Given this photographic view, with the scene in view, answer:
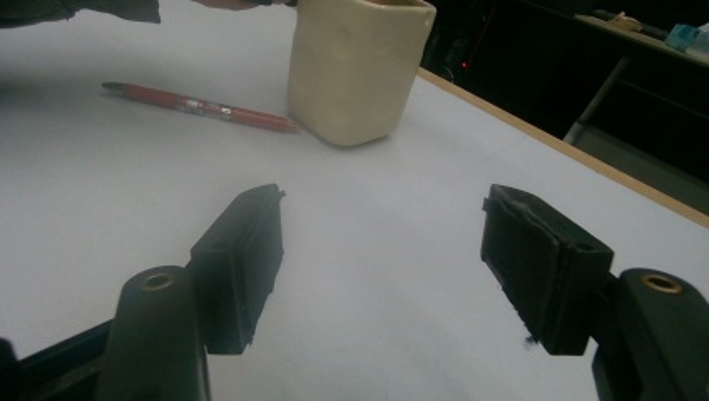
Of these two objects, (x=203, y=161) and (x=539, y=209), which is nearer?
(x=539, y=209)

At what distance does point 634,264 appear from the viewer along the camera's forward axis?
26.3 cm

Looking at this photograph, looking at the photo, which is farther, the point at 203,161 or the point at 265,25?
the point at 265,25

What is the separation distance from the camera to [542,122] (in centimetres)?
154.5

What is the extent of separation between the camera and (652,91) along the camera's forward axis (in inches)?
50.21

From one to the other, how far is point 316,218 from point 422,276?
0.233ft

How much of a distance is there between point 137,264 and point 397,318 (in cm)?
12.5

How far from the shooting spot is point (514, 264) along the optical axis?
0.087 metres

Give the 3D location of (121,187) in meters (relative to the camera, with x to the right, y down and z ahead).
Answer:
(-0.131, -0.007, 0.203)

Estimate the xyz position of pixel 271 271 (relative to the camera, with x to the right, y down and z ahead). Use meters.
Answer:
(-0.021, 0.018, 0.094)

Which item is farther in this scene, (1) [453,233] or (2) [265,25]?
(2) [265,25]

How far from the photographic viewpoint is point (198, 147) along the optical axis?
0.817ft

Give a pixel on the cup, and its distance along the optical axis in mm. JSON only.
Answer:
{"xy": [360, 67], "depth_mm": 244}

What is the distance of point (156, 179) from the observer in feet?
0.707

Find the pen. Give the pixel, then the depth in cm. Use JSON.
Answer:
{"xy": [196, 106], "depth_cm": 27.7}

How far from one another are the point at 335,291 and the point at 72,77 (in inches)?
10.67

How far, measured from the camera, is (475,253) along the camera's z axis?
23.1 centimetres

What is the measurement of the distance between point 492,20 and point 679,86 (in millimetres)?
823

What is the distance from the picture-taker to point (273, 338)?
0.156 m
